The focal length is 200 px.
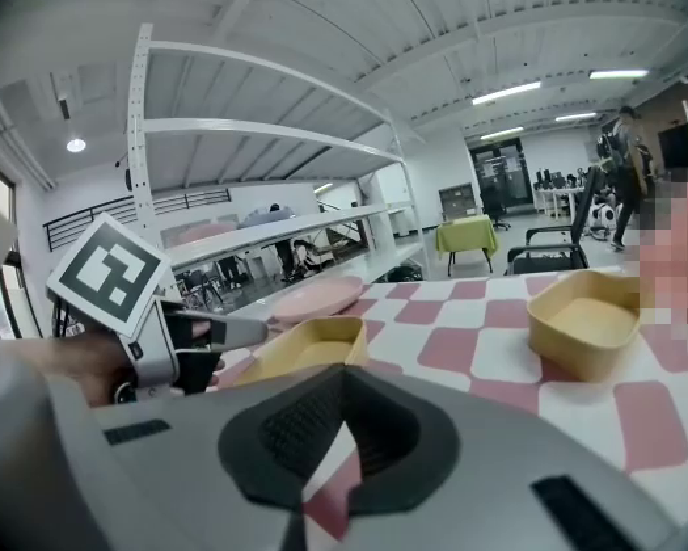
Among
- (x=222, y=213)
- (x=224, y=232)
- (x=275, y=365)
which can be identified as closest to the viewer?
(x=275, y=365)

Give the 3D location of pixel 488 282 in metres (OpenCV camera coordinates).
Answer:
(0.285, 0.016, 0.339)

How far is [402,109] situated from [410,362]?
436.5 cm

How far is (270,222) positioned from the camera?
0.713 m

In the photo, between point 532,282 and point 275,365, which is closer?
point 275,365

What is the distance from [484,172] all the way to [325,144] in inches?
225.69

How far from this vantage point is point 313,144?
1.008 m

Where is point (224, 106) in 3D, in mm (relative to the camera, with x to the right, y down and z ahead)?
(-716, -996, 850)

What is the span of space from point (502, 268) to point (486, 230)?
0.589m

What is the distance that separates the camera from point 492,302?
0.277 metres

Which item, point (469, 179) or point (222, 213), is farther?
point (222, 213)

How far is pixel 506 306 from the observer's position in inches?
9.92

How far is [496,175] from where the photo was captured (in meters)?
4.294

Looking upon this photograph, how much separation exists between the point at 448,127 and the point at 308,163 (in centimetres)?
485.1

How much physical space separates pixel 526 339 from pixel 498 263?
281.6cm

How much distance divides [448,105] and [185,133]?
458.0cm

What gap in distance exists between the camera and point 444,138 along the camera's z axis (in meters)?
4.000

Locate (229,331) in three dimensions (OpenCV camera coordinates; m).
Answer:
(-0.106, 0.052, 0.167)

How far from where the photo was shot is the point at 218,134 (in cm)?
55.5

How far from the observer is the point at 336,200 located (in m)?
5.783

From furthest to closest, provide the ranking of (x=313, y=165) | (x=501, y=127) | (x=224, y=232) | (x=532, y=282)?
(x=501, y=127), (x=313, y=165), (x=224, y=232), (x=532, y=282)

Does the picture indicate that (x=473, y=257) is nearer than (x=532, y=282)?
No

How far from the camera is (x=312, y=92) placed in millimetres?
988
